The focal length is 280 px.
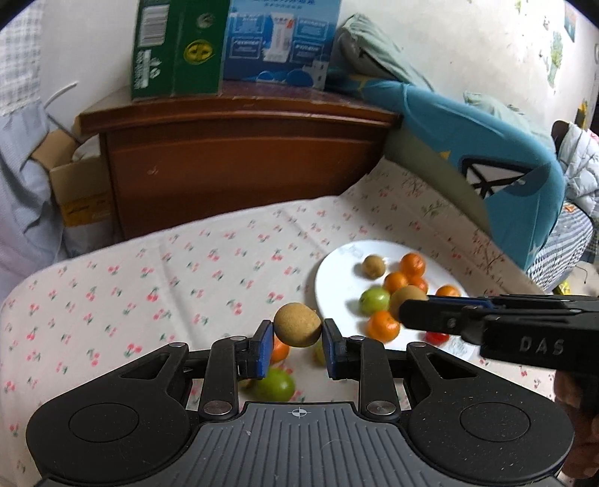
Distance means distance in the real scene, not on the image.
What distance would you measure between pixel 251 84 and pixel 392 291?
18.13 inches

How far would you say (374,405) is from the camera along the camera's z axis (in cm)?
6.1

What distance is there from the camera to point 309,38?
45.2 cm

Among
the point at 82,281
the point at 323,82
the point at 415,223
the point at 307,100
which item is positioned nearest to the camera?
the point at 82,281

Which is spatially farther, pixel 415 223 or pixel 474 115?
pixel 415 223

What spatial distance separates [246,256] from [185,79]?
234 millimetres

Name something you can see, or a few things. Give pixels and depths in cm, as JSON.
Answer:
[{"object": "blue cushion", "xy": [486, 150], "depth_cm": 30.1}, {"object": "brown wooden cabinet", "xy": [239, 157], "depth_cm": 37.7}, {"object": "flowered tablecloth", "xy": [169, 277], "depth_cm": 28.3}, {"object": "white plate", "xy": [337, 277], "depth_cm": 31.9}, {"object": "tan round fruit", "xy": [298, 324], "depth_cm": 14.6}, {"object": "green fruit", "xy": [374, 300], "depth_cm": 27.5}]

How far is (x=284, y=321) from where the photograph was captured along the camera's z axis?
5.82 inches

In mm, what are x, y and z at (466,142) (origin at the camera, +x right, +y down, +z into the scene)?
(239, -168, 326)

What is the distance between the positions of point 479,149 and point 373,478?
40.9cm

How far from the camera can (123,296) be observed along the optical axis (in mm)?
251

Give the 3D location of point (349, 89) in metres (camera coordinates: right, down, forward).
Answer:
(0.109, -0.370, 0.525)

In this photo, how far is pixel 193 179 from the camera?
1.207 ft

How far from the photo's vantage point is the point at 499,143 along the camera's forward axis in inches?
10.97

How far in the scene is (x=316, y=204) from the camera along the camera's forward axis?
1.449 feet

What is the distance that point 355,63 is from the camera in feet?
1.55

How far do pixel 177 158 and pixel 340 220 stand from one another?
260mm

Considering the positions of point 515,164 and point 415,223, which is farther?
point 415,223
